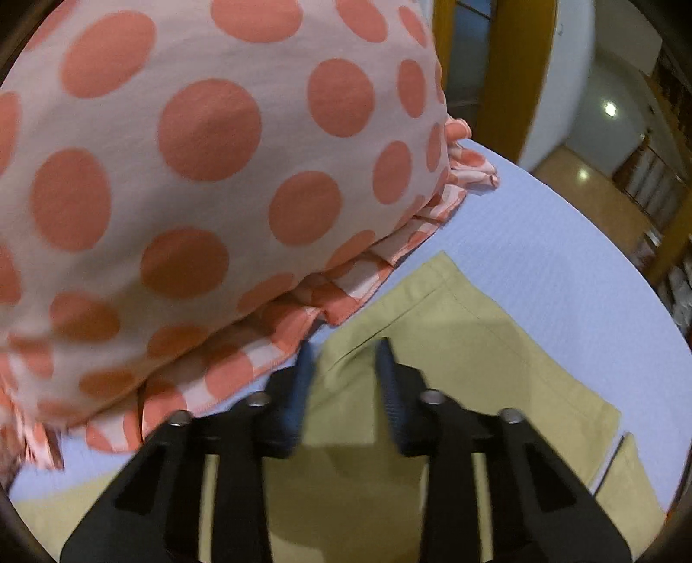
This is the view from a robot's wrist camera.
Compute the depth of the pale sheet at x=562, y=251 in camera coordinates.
Approximately 15.7 centimeters
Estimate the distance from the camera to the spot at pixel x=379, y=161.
Approximately 8.6 centimeters
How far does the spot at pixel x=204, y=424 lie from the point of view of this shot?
Approximately 6.7 centimeters
